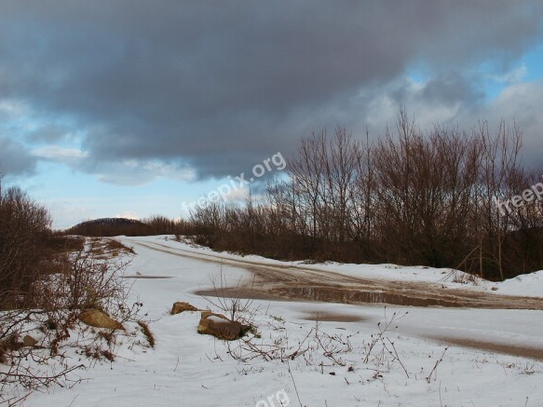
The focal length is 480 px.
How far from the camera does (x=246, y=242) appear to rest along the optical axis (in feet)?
142

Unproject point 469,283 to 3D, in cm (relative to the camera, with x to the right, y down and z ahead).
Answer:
(793, 321, 1922)

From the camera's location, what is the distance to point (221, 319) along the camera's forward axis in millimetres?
9283

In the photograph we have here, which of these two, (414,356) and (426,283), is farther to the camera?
(426,283)

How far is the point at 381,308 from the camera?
13.8 m

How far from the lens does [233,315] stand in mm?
9362

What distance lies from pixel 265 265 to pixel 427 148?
1124cm

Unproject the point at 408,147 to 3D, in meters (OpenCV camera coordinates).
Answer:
(7.39, -3.01, 26.05)

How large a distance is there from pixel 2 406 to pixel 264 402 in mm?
2956

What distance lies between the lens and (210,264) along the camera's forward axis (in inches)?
1141

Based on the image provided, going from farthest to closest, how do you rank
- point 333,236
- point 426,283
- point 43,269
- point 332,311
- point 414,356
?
point 333,236, point 426,283, point 332,311, point 43,269, point 414,356

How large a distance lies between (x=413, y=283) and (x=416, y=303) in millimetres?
5044

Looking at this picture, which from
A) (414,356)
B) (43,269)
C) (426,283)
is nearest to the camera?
(414,356)

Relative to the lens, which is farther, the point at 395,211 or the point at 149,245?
the point at 149,245

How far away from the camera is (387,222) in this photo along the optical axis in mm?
26866

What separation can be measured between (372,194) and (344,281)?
1027cm

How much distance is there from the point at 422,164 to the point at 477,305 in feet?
39.6

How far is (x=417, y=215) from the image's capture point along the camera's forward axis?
82.4 feet

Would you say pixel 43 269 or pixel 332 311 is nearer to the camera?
pixel 43 269

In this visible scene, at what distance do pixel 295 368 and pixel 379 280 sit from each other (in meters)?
14.7

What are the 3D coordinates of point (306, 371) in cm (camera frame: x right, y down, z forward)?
(49, 234, 660)

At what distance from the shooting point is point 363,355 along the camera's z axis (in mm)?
7614

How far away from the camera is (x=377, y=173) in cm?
2833
